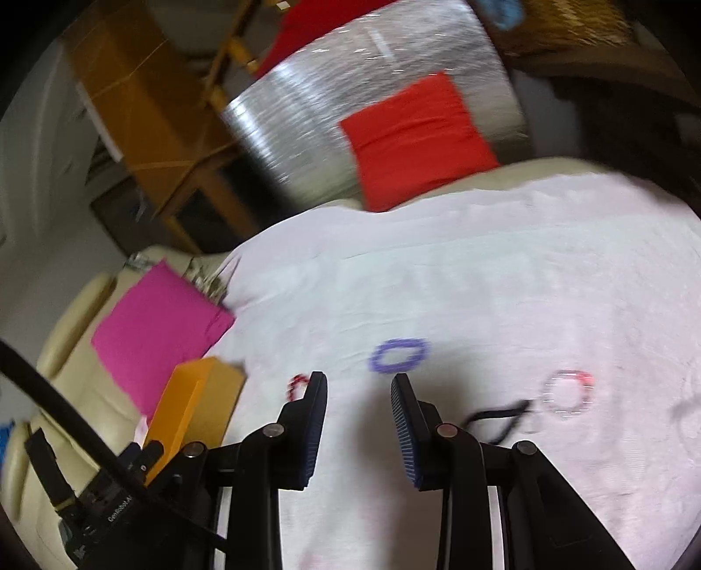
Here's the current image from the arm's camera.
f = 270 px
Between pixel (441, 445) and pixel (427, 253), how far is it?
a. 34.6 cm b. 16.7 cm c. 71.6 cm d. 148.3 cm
a. 34.6 cm
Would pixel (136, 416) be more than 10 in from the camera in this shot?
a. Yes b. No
a. Yes
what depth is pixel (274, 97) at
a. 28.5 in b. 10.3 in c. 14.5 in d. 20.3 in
a. 28.5 in
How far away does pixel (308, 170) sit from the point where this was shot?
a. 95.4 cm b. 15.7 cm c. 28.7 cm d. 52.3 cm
a. 95.4 cm
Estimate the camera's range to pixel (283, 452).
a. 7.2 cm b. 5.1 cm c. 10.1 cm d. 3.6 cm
a. 7.2 cm
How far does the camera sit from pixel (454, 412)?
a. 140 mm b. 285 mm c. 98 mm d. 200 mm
d. 200 mm
